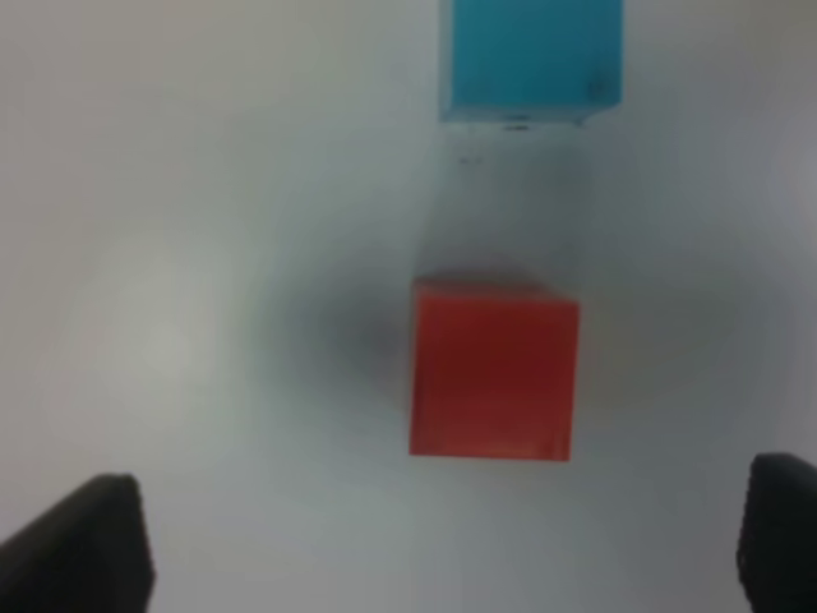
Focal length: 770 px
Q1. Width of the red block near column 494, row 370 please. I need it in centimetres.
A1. 3.8 cm

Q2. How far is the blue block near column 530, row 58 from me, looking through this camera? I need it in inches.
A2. 6.7 in

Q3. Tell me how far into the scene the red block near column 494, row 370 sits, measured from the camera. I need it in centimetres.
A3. 17.8 cm

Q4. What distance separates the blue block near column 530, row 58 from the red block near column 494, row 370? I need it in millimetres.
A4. 70 mm

